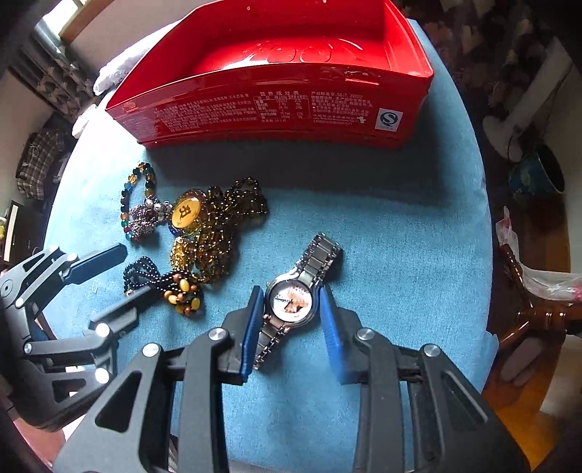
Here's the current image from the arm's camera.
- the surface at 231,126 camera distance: 0.15 meters
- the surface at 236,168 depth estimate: 0.16 meters
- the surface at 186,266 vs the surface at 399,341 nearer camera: The surface at 399,341
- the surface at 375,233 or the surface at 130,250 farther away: The surface at 130,250
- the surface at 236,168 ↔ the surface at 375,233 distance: 0.11 meters
